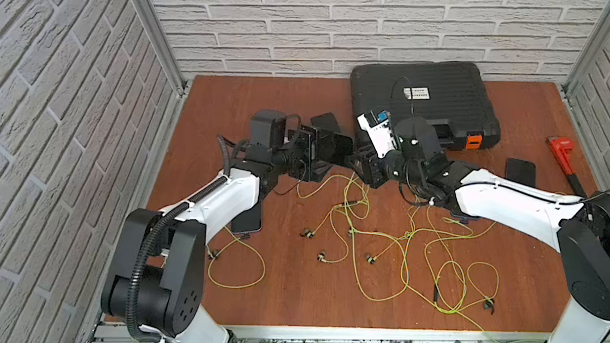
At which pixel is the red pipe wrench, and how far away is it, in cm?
(562, 146), 107.7 cm
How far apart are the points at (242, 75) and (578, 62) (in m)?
0.99
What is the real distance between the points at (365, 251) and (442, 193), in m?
0.33
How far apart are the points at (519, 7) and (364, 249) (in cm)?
73.3
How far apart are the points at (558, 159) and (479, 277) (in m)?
0.40
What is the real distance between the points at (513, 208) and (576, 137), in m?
0.68
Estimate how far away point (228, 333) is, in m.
0.67
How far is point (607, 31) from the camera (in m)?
1.08
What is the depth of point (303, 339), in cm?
82.6
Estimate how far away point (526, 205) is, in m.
0.55
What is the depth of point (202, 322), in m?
0.58
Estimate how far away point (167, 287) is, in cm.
45.4
